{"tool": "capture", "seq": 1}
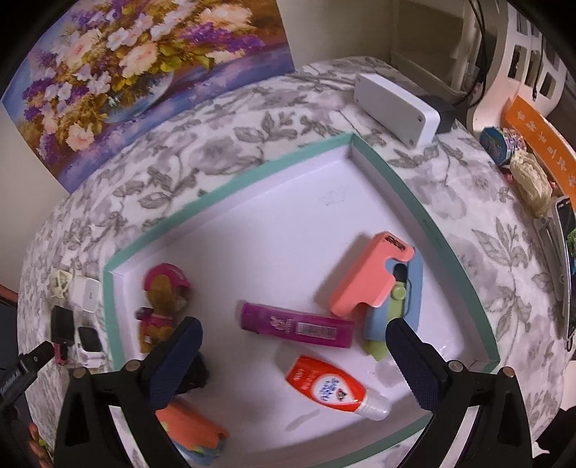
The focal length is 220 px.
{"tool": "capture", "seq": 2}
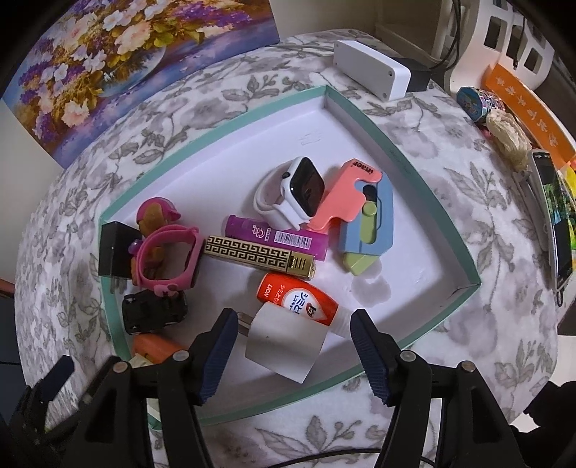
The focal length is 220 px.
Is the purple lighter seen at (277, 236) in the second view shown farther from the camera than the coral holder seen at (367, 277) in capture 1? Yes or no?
yes
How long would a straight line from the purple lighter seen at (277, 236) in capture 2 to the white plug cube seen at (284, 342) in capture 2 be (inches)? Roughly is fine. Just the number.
3
